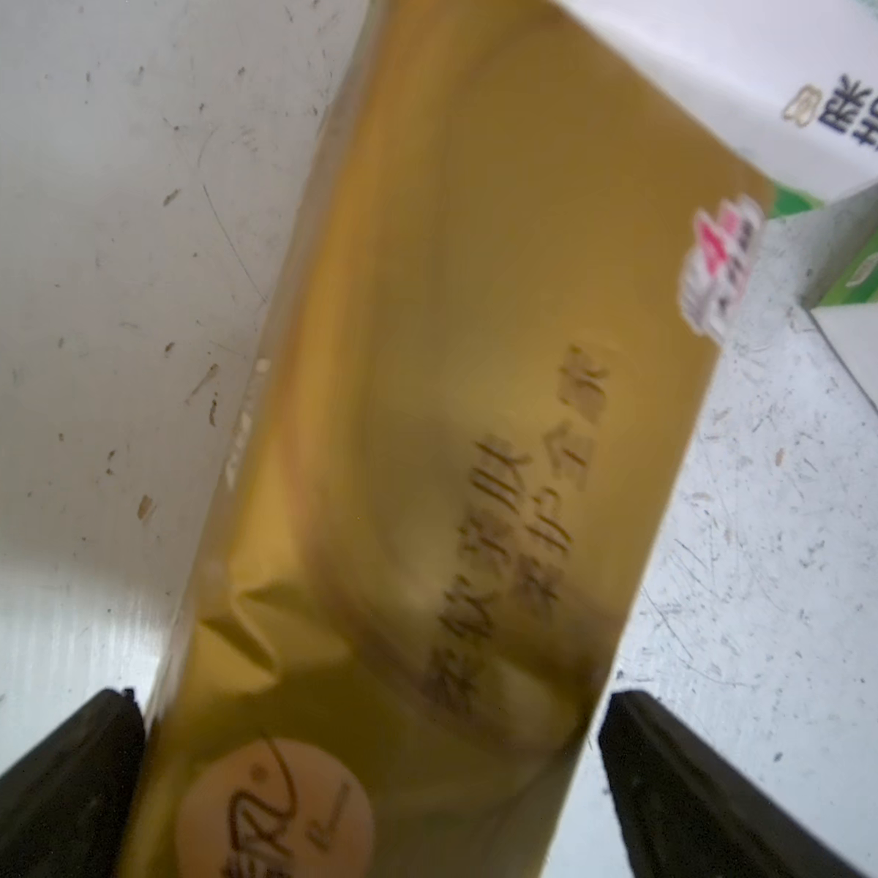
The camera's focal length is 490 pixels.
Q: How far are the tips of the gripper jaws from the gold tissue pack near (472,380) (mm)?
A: 64 millimetres
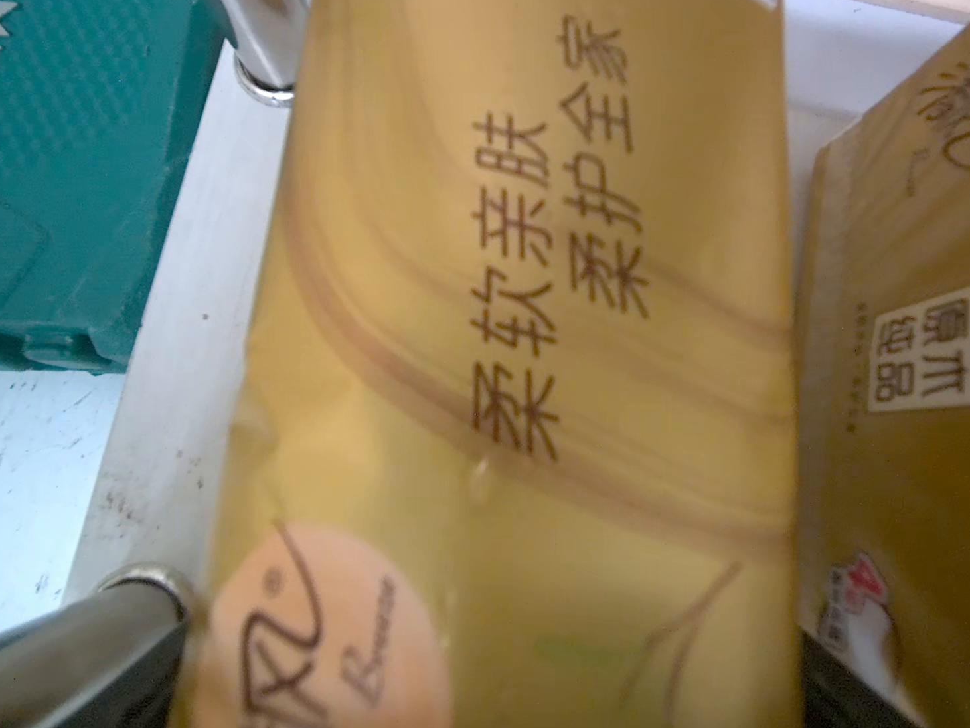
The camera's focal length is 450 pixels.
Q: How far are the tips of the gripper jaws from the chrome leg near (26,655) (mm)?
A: 83 millimetres
